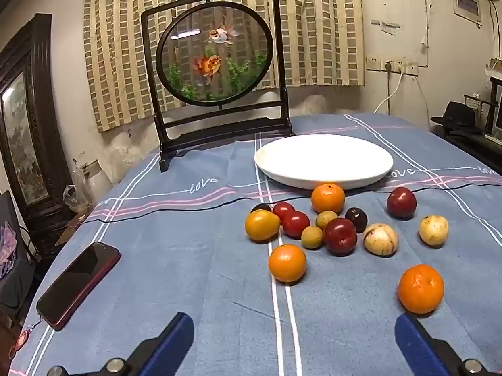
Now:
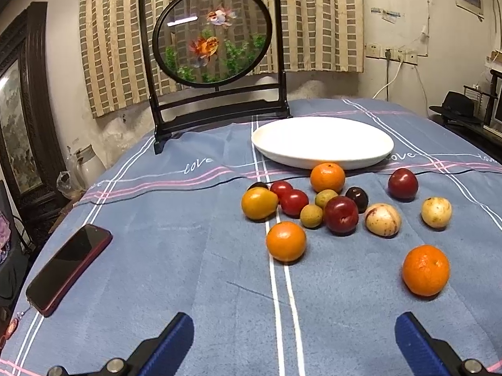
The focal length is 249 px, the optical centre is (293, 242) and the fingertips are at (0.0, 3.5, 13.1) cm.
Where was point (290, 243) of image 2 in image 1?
[291, 264]
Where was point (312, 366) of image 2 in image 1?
out of view
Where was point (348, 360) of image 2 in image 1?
[344, 375]
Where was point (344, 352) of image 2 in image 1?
[340, 368]
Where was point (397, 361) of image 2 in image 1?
out of view
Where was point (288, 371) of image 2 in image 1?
out of view
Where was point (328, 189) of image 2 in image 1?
[328, 210]
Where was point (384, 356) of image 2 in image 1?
[378, 372]
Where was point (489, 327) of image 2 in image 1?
[483, 341]
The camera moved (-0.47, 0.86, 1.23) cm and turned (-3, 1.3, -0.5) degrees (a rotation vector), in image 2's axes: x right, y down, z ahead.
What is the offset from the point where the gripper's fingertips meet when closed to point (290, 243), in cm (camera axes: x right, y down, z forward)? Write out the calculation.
Same point in image 1: (291, 264)
Lens distortion: small
With the camera's turn undone = (291, 264) rotated by (3, -1.3, 0.5) degrees = (285, 251)
Disparity in y = 251 - 243 = 8 px, too small to triangulate
Estimated depth ≈ 21.9 cm
Right of the camera = (x - centre x) · depth / focal length = (290 - 293) · 21.9 / 249 = -0.3 cm
Down from the camera = (y - centre y) · depth / focal length = (243 - 242) · 21.9 / 249 = 0.1 cm
Offset = (right, down, depth) - fingertips = (-0.3, 0.1, 21.9) - (0.0, 3.5, 13.1) = (-0.3, -3.4, 8.8) cm
Would closing now pinch that exact spot? no
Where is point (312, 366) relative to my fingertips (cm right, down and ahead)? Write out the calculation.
Same point in image 1: out of view, so can't triangulate
Estimated depth ≈ 14.9 cm
Right of the camera ≈ 1.2 cm
Down from the camera ≈ 8.1 cm
Offset = (right, down, depth) - fingertips = (1.2, 8.1, 14.9) - (0.0, 3.5, 13.1) = (1.2, 4.6, 1.8) cm
Would closing now pinch that exact spot? no
